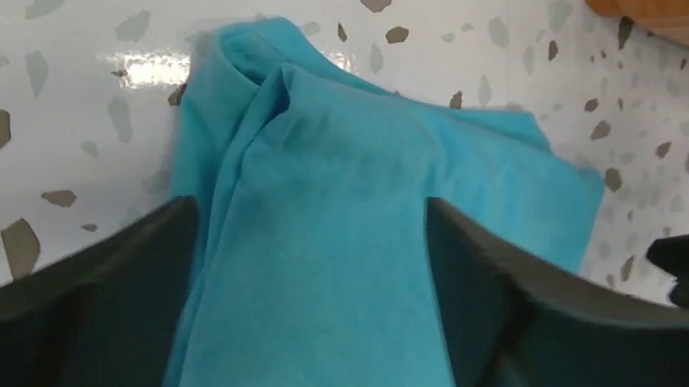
What is the current distance between the fingertips and the teal cloth at (310, 166) in centimetres? Tell me briefly.
5.1 centimeters in a straight line.
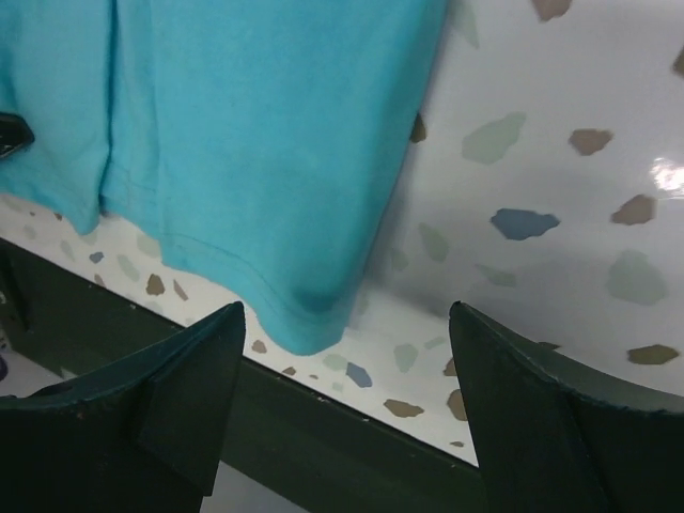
What is the current distance between the fingertips and the teal cloth at (262, 118) in centimetres? Tell me briefly.
7.6 centimeters in a straight line.
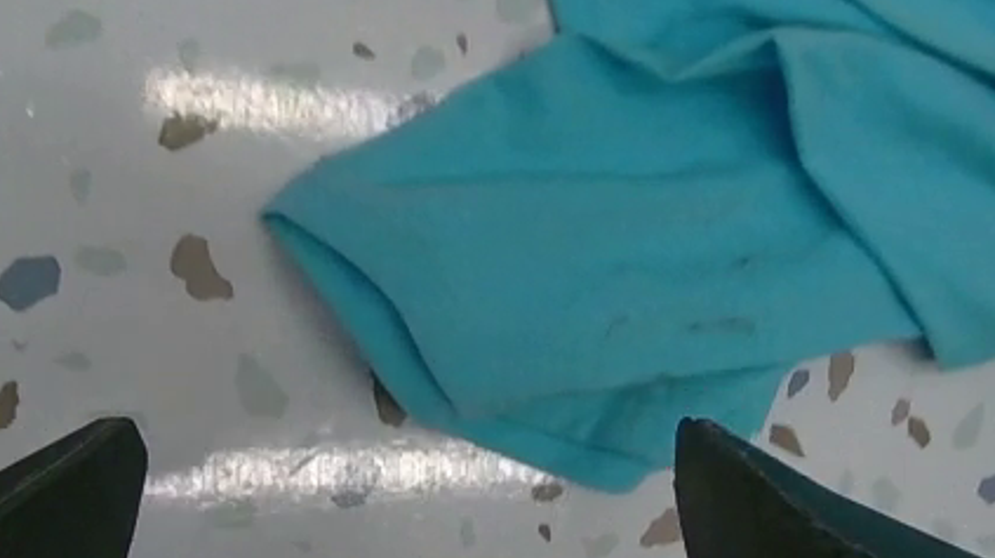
What is the current distance between the fingertips and the turquoise t-shirt at (812, 125) in centimetres? Tell me briefly.
19.2 centimeters in a straight line.
